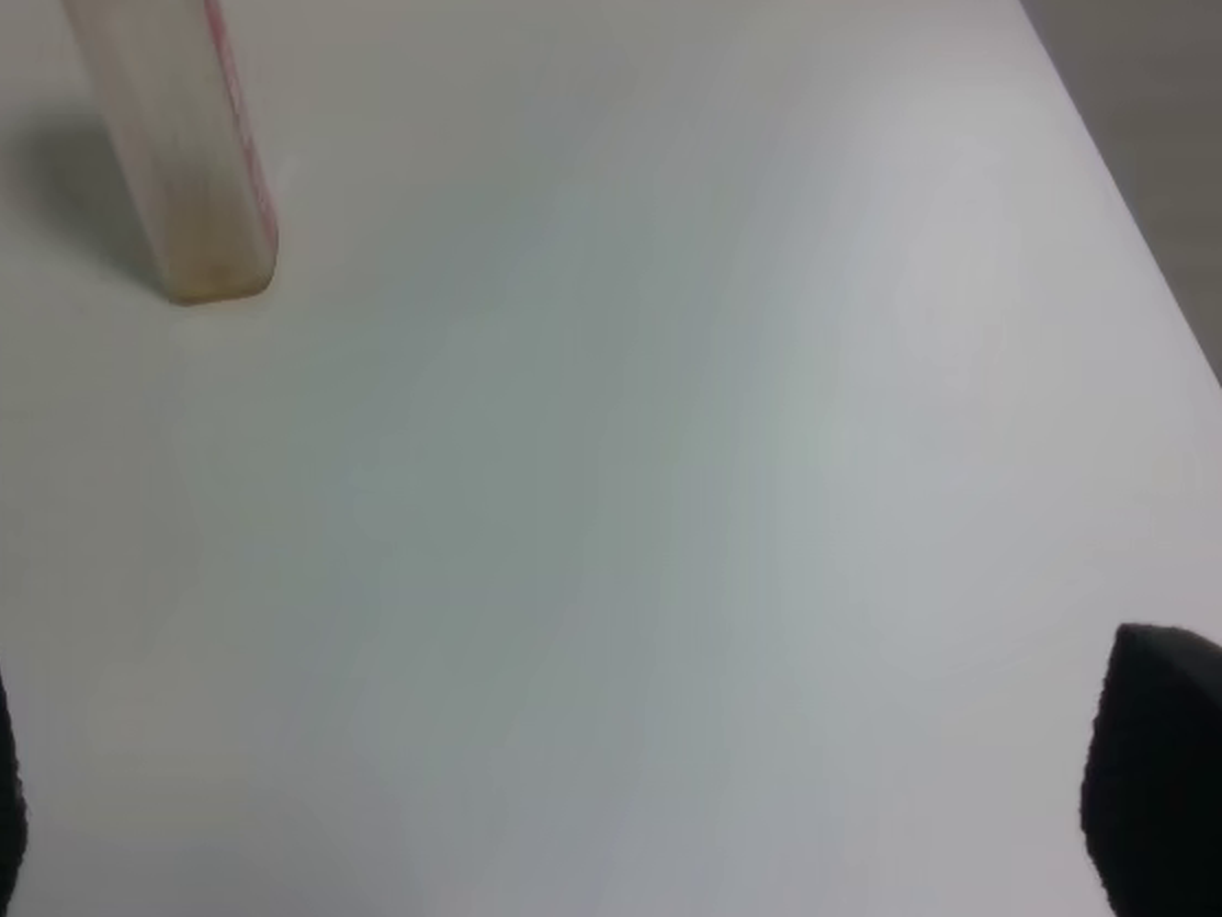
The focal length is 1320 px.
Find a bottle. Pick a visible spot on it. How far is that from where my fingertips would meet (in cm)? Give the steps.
Where the fingertips would meet: at (566, 777), depth ≈ 12.0 cm
Bottle: at (170, 102), depth ≈ 39.2 cm
Ahead = object depth - fingertip depth = 39.2 - 12.0 = 27.2 cm
Right of the fingertips ≈ -10.6 cm
Down from the fingertips ≈ -13.0 cm
Straight-line distance = √(ahead² + right² + down²) = √(27.2² + (-10.6)² + (-13.0)²) = 32.0 cm
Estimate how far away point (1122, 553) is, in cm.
39.1
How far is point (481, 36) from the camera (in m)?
0.560
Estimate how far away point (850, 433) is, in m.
0.422
